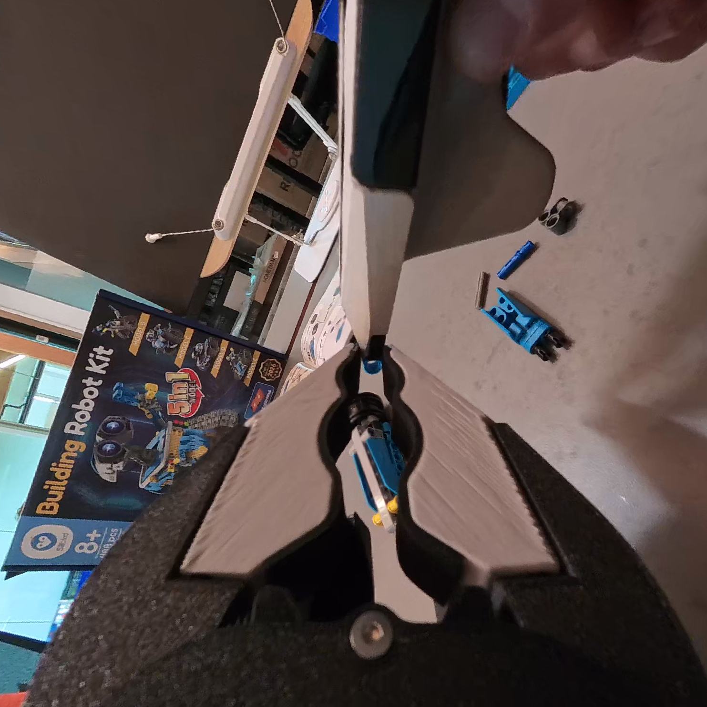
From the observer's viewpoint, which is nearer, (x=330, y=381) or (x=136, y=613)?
(x=136, y=613)

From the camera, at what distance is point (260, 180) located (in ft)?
10.389

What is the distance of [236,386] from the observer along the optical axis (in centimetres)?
51.2

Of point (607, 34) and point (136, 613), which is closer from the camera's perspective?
point (136, 613)

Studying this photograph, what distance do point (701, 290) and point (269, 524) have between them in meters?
0.157

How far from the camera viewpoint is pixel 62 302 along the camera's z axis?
11.337 ft

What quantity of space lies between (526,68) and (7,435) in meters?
4.724

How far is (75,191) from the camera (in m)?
0.482

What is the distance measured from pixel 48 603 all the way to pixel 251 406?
191.40 inches

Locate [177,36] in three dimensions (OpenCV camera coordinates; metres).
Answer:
(-0.181, -0.324, 0.448)

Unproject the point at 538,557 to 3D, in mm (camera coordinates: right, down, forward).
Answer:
(32, 35, 60)

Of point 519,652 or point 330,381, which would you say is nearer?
point 519,652

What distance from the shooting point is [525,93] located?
0.263 meters

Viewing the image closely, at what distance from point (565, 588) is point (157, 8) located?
1.950 feet

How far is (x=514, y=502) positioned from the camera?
0.071 m

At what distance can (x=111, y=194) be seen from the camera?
1.577 feet

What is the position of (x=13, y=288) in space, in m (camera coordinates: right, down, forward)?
(-2.662, -0.469, 3.276)

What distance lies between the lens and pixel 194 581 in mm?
60

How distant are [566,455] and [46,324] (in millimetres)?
4008

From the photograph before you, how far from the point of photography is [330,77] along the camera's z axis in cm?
234.6

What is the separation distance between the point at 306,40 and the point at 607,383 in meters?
0.475
